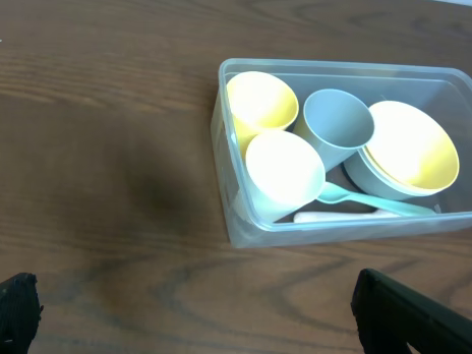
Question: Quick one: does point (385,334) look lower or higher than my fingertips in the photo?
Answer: lower

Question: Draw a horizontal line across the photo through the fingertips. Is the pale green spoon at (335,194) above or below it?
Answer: above

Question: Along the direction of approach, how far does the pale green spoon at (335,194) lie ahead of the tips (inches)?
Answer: 10.3

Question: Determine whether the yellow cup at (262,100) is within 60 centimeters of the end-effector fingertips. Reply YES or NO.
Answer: YES

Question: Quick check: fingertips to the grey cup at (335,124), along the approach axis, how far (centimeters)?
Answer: 28.4

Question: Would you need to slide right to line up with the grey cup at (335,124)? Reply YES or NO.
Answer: YES

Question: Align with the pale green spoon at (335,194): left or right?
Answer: right

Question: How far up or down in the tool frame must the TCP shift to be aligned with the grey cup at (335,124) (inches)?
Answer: down: 1.7

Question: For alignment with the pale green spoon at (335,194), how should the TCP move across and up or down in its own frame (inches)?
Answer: right: 6.7; down: 4.8

